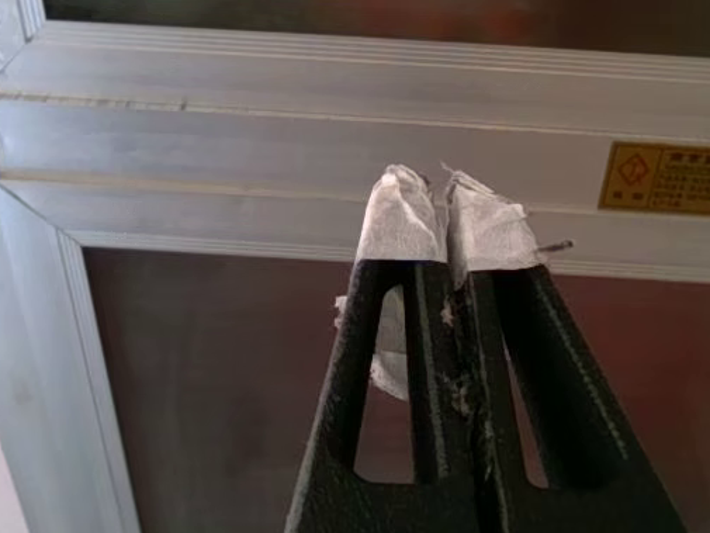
the surface at (252, 239) camera distance (mm):
406
the surface at (73, 495) camera distance (mm):
538
the surface at (318, 266) camera distance (mm):
416
the surface at (277, 321) camera distance (mm):
439
the surface at (18, 405) camera distance (mm):
491
the surface at (201, 69) camera distance (mm):
364
sensor-to-surface at (232, 214) distance (mm):
399
